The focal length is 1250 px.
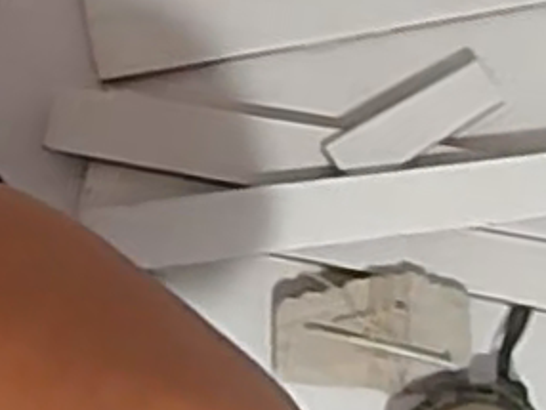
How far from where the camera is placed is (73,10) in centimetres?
71.0

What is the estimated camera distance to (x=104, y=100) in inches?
26.85

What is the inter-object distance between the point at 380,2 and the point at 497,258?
162mm

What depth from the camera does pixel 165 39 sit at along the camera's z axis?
2.313 ft

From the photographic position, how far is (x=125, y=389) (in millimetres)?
300

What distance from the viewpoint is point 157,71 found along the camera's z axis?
2.284 feet

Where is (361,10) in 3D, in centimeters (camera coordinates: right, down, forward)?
(5.1, -11.3, 72.3)

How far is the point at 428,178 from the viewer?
0.666 meters

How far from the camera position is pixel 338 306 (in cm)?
65.4

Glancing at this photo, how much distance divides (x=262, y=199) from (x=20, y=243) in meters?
0.314

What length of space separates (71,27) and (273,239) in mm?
174

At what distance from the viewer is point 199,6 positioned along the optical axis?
71.7cm

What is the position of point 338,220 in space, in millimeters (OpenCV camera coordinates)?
(34, 8, 658)

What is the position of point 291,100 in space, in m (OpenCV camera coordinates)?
(0.010, -0.058, 0.694)

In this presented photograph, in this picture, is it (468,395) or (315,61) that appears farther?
(315,61)

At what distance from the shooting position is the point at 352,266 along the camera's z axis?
675 mm

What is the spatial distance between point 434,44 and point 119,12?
0.595 feet

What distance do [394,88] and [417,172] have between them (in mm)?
60

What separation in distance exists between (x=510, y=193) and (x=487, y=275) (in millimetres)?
46
